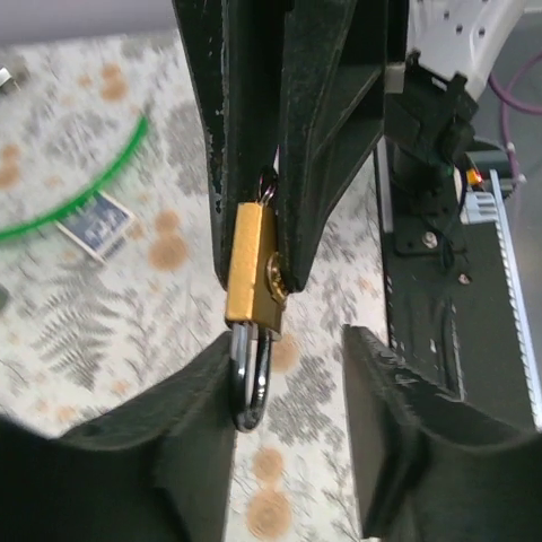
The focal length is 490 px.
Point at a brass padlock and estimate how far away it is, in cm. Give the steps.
Location: (256, 288)
Edge pixels: (254, 322), (264, 204)
Apparent span = sqrt((264 - 254)^2 + (322 - 204)^2) = 118 px
Actual span ≈ 3.1 cm
Depth = focal length * actual span / apparent span = 490 * 3.1 / 118 = 12.9 cm
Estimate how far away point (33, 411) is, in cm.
48.4
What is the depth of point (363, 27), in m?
0.145
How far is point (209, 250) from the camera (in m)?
0.539
